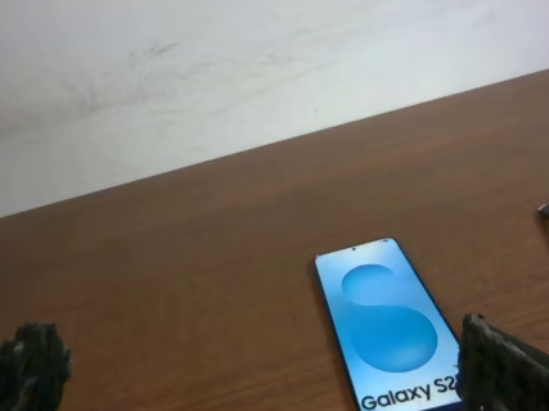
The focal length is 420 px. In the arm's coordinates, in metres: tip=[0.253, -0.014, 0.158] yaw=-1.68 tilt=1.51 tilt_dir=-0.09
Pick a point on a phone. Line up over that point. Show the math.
Phone: pixel (394, 332)
Going straight down, the gripper lands: below the image
Gap right in the image ~ 0.054 m
Gap up in the image ~ 0.138 m
Image right, in the arm's axes = (cos(yaw), sin(yaw)) = (cos(-1.68), sin(-1.68)) = (-0.109, -0.994)
Image up, in the arm's axes = (-sin(yaw), cos(yaw)) = (0.994, -0.109)
Move = gap right * image right + gap up * image up = 0.054 * (-0.109, -0.994) + 0.138 * (0.994, -0.109) = (0.131, -0.069) m
Target = tip + move = (0.253, -0.014) + (0.131, -0.069) = (0.384, -0.083) m
Length of the move = sqrt(0.131**2 + (-0.069)**2) = 0.148 m
Lined up before moving (within 0.02 m)? 0.148 >= 0.02, so no
